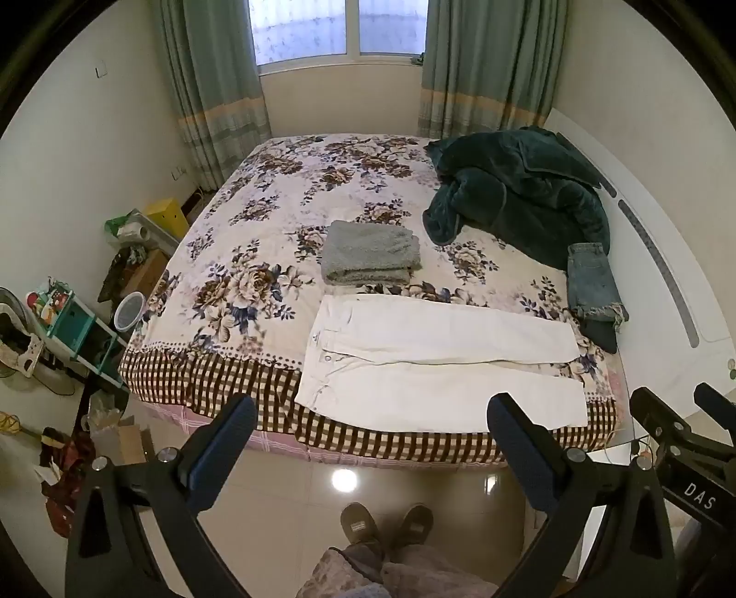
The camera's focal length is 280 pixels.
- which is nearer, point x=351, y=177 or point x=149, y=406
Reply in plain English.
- Comparing point x=351, y=177 with point x=149, y=406, the nearer to the camera is point x=149, y=406.
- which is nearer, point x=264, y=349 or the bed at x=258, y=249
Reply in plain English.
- Comparing point x=264, y=349 with the bed at x=258, y=249, the nearer to the camera is point x=264, y=349.
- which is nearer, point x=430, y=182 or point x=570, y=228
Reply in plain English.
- Comparing point x=430, y=182 with point x=570, y=228, the nearer to the camera is point x=570, y=228.
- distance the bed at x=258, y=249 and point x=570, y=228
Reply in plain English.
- As the crow flies, the bed at x=258, y=249 to point x=570, y=228 is 48.9 in.
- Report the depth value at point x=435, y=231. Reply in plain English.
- Seen from the camera, point x=435, y=231 lies at a depth of 40.4 in.
